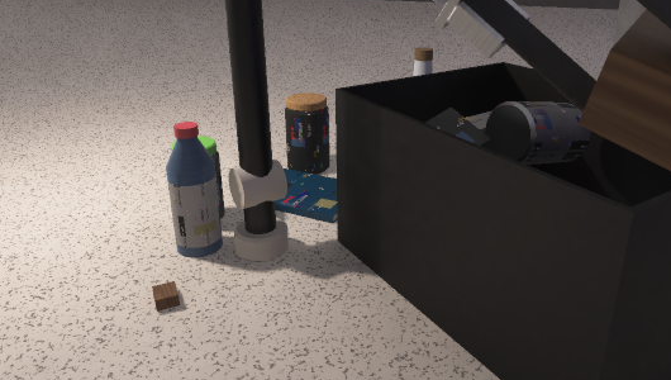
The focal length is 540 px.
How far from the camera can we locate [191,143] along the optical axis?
689mm

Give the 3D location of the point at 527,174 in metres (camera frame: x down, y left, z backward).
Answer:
(-0.013, -0.156, -0.435)

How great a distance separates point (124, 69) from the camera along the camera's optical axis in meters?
1.81

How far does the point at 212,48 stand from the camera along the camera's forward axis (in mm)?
2140

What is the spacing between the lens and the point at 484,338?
535mm

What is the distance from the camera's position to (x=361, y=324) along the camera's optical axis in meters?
0.61

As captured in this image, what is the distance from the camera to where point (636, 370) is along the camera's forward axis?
455 millimetres

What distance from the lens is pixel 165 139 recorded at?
116.4cm

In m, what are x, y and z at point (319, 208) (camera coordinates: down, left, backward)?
(0.027, 0.024, -0.835)

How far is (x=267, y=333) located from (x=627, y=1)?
866 mm

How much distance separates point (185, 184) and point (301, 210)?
0.20 m

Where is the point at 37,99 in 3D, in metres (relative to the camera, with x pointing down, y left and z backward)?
(-0.247, 0.806, -1.476)

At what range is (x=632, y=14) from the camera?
93.9 cm

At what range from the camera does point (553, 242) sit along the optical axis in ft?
1.41
